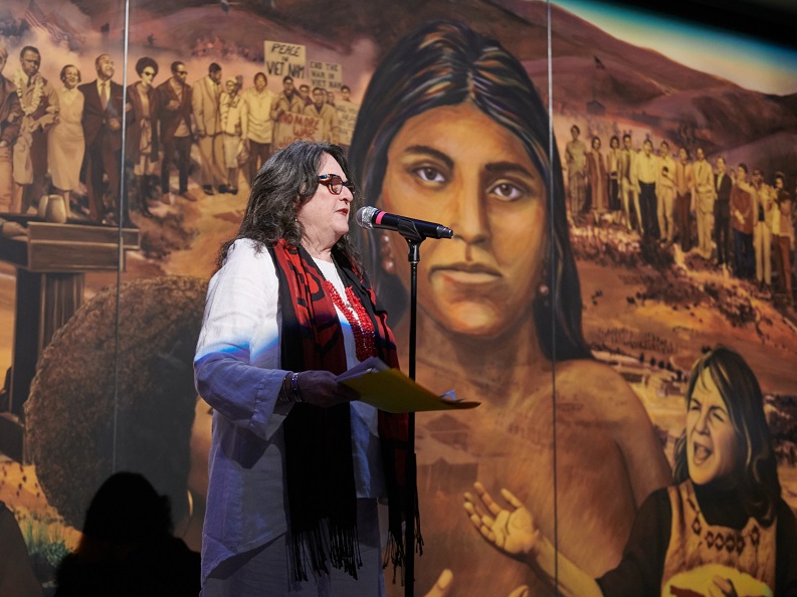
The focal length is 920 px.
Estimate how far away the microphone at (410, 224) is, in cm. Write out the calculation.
Edges: (355, 214), (451, 238)
True span across the line of sight ≈ 25.4 cm
Span in pixels = √((451 − 355)² + (238 − 214)²) = 99 px
Depth = focal length × true span ÷ span in pixels = 920 × 25.4 ÷ 99 = 236.0 cm
